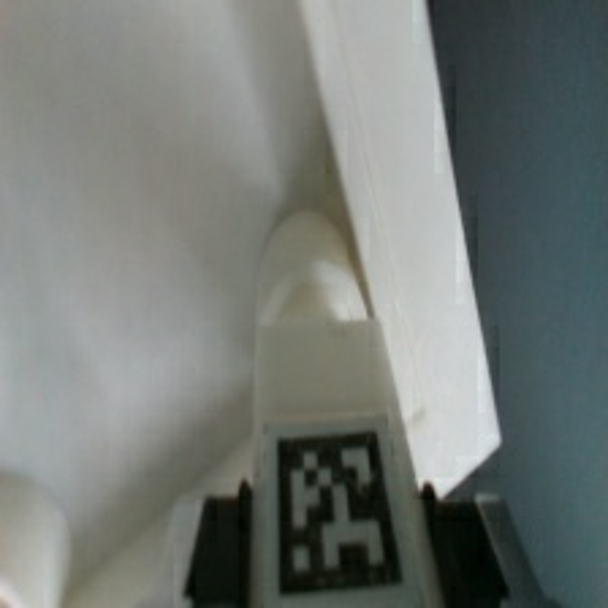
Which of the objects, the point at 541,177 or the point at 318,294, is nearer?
the point at 318,294

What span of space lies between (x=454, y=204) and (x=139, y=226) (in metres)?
0.095

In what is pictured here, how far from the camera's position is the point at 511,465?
17.9 cm

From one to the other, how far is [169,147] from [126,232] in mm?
21

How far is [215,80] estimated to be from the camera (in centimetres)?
12.9

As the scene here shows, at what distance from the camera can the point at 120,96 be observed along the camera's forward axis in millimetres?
127

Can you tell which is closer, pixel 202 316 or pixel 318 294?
pixel 318 294

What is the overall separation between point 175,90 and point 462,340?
9.6cm

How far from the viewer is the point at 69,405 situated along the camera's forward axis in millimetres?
148

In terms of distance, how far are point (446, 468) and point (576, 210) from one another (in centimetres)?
7.2

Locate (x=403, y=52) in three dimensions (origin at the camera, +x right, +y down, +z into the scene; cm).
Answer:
(2.3, -3.4, 10.7)

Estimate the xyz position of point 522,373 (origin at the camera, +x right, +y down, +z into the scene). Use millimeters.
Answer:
(83, 16, 168)

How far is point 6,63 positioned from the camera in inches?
4.77

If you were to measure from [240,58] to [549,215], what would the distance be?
0.111 metres

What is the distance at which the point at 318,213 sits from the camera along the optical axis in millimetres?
141

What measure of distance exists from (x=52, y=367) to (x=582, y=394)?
0.198m

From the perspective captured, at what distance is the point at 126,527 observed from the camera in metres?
0.162

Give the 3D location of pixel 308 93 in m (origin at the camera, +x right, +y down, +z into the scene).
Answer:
(0.000, -0.036, 0.132)

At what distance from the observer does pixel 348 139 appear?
0.110 m

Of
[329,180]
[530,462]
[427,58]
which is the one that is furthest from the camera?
[530,462]

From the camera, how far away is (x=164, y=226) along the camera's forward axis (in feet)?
0.450

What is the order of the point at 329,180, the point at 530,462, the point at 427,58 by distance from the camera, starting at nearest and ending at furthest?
1. the point at 427,58
2. the point at 329,180
3. the point at 530,462
